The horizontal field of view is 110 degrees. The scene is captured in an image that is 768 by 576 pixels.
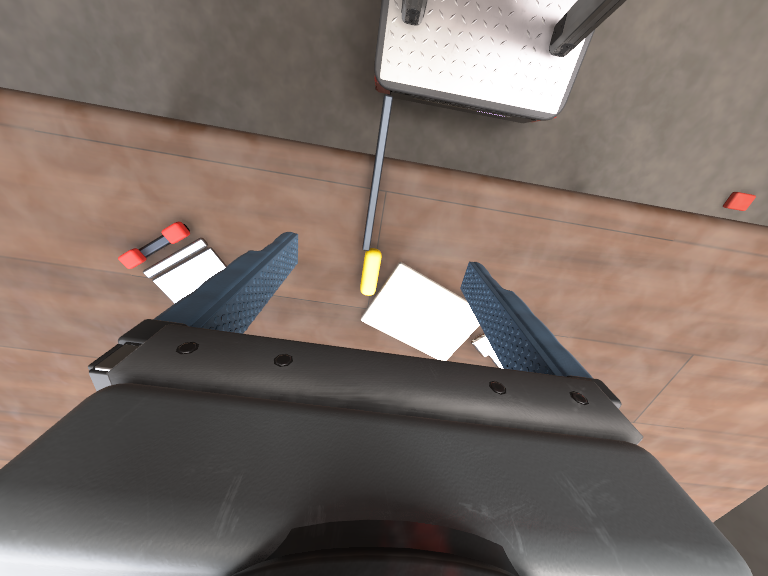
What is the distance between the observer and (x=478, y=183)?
26.9 cm

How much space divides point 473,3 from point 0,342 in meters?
1.09

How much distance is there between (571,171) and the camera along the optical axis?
1.00m

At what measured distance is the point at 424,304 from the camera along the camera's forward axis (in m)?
0.32

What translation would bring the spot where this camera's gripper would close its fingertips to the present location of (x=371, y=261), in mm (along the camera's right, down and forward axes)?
(-13, -8, 81)

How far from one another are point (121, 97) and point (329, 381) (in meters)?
1.37

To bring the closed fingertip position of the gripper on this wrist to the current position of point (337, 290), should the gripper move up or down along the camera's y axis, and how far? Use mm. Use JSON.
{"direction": "down", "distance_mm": 23}

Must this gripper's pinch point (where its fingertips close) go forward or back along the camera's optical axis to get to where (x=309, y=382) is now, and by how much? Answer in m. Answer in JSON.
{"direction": "back", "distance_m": 0.142}

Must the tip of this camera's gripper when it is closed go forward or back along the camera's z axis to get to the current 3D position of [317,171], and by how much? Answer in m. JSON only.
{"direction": "forward", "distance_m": 0.056}

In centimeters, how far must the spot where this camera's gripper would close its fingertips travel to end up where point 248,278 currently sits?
10.3

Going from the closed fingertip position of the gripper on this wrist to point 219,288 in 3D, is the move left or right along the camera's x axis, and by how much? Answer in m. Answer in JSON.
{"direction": "left", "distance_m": 0.069}

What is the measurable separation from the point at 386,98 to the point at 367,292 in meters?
0.18

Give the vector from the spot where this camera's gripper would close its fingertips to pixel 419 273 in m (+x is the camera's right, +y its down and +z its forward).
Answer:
(0.041, 0.003, 0.100)

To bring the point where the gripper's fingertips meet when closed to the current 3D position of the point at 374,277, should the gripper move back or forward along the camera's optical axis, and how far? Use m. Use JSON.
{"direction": "forward", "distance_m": 0.090}

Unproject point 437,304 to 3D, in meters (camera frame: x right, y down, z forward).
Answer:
(0.064, 0.020, 0.322)

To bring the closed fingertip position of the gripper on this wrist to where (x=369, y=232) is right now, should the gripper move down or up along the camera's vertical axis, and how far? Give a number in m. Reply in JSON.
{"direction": "up", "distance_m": 0.037}

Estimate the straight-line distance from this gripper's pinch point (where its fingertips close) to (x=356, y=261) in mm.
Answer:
104

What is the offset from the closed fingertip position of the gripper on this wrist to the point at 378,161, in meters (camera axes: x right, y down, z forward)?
(-0.004, -0.097, 0.043)

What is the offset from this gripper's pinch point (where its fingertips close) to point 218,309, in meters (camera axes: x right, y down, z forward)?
(-0.062, 0.028, -0.104)

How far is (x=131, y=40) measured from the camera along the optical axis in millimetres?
834
